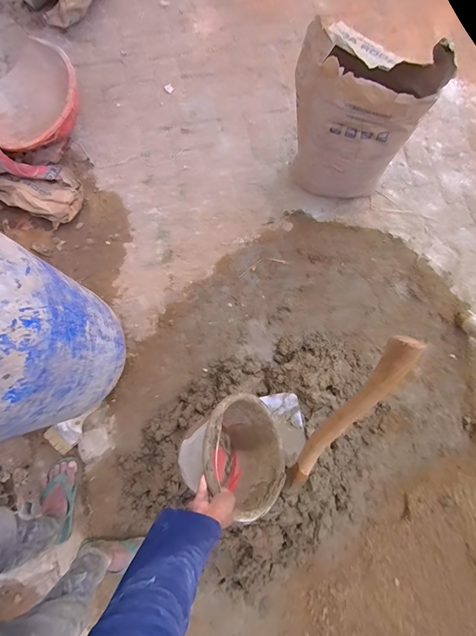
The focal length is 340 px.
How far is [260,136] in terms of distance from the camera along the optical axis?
1.337 meters

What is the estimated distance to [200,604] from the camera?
108.7cm

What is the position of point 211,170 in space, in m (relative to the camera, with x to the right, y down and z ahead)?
(-0.102, -0.577, 1.315)

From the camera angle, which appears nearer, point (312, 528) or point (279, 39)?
point (312, 528)

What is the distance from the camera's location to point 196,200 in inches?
50.67

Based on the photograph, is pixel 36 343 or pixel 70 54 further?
pixel 70 54

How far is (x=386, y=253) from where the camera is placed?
132.2 cm

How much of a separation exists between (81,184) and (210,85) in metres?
0.652

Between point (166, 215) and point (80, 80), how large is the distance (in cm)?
61.7

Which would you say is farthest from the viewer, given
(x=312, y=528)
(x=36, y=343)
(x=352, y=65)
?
(x=312, y=528)

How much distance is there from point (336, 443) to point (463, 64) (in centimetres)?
179.1

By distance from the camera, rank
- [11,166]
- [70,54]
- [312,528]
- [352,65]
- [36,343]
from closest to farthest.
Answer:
[36,343] → [352,65] → [312,528] → [11,166] → [70,54]

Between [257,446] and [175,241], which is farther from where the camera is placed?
[175,241]

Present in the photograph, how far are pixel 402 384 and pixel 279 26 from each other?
1532mm

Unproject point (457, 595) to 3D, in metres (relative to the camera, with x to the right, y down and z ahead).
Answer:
(0.656, 0.829, 1.004)

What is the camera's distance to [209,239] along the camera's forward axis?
1.271 metres

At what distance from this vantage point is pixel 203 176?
4.290 ft

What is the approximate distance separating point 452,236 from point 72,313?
56.72 inches

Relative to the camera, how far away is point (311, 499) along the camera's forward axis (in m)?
0.938

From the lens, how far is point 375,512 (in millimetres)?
1168

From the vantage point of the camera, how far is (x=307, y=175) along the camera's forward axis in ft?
4.063

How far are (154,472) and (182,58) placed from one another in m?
1.571

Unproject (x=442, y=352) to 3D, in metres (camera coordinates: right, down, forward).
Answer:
(0.765, 0.128, 1.256)
